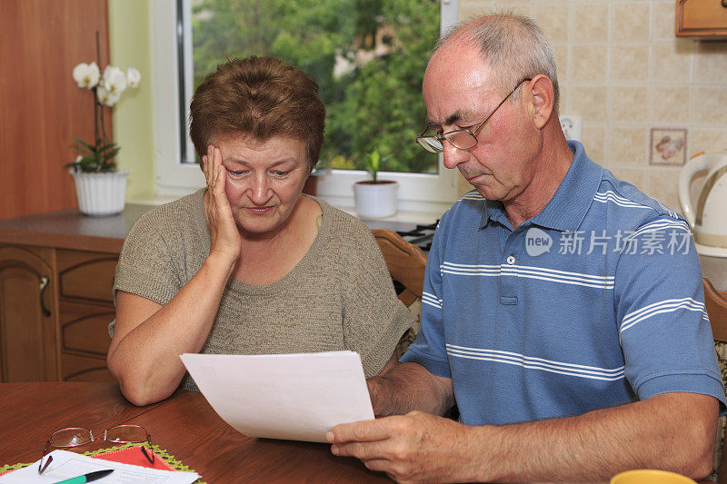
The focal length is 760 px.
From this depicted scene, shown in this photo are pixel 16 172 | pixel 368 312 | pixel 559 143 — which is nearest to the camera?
pixel 559 143

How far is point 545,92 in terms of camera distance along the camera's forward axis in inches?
46.6

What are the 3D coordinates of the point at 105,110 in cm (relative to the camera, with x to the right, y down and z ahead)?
(-96, -49, 284)

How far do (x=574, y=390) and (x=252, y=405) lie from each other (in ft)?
1.73

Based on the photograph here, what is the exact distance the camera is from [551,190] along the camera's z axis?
4.09ft

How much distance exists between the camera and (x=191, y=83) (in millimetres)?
3047

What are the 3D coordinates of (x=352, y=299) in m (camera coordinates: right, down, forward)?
(-0.02, 0.11, 1.52)

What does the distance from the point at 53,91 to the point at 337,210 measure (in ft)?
4.78

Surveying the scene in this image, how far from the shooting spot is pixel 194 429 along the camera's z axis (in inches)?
45.0

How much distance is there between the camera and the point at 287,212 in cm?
149

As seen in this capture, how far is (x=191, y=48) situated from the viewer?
3.03 meters

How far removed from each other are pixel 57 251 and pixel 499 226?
1.57 metres

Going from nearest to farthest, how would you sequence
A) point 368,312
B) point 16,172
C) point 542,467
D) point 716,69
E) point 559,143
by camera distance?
1. point 542,467
2. point 559,143
3. point 368,312
4. point 716,69
5. point 16,172

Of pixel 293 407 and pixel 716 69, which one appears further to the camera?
pixel 716 69

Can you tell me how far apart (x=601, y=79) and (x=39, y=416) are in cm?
171

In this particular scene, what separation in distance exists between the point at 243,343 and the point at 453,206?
49 cm

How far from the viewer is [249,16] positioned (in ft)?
9.63

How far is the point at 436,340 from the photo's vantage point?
1406 millimetres

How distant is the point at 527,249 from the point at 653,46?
115 centimetres

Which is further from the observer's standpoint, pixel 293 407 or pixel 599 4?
pixel 599 4

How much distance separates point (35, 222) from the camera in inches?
97.3

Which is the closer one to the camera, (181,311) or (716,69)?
(181,311)

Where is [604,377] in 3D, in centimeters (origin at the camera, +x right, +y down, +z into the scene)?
(38, 21, 119)
